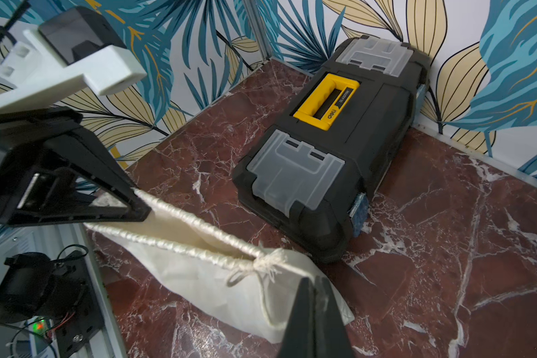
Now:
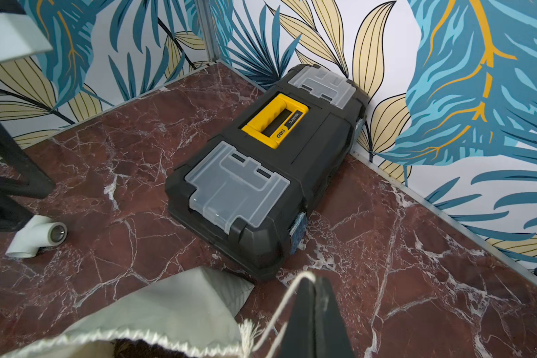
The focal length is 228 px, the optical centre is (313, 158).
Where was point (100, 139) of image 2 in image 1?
[186, 145]
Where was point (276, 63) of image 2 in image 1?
[324, 45]
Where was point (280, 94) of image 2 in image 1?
[329, 74]
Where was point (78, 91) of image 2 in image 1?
[167, 108]
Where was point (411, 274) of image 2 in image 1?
[505, 260]
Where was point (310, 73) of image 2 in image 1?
[358, 46]
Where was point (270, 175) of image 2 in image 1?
[324, 157]
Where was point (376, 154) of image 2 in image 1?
[446, 124]
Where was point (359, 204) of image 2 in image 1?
[429, 182]
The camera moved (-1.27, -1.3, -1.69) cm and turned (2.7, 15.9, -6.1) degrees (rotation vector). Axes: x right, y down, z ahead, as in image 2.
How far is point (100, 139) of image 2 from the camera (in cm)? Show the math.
In image 1: (186, 145)
Lens distortion: small
Without the rotation = (186, 145) rotated by (-2.7, -15.9, 6.1) degrees = (88, 134)
Disparity in x = 88 − 100 = -12 px
Pixels from centre = 88 − 313 = -225 px
Depth = (focal length × move right − pixels from centre × move ahead) ÷ disparity = (228 × (-1.27) − (-225) × (-1.69)) ÷ (-12) = (-289.56 − 380.25) ÷ (-12) = -669.81 ÷ (-12) = 55.8 cm
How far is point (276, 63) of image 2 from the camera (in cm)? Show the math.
In image 1: (324, 45)
Lens distortion: small, but non-square pixels can throw off triangulation
Depth ≈ 68.0 cm
